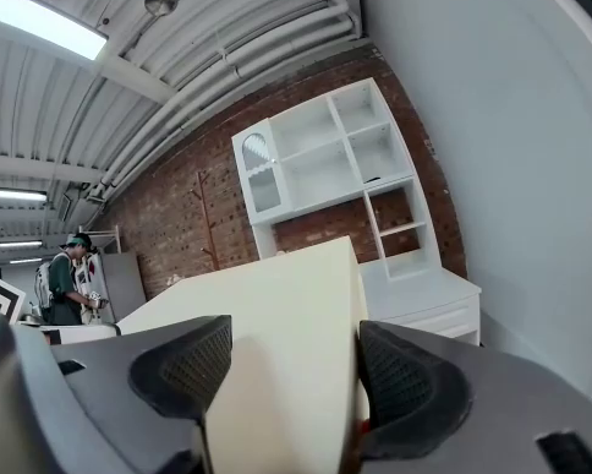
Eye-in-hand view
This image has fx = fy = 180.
From the viewpoint of this photo, pixel 226,97 is 139.5 cm away.
Of pixel 381,109 and pixel 233,151, the one sitting further away is pixel 233,151.
Of pixel 370,88 and pixel 415,150, the one in front from the camera's view is pixel 370,88.
Of pixel 258,87 and pixel 444,186, the more remote from the camera is pixel 258,87.
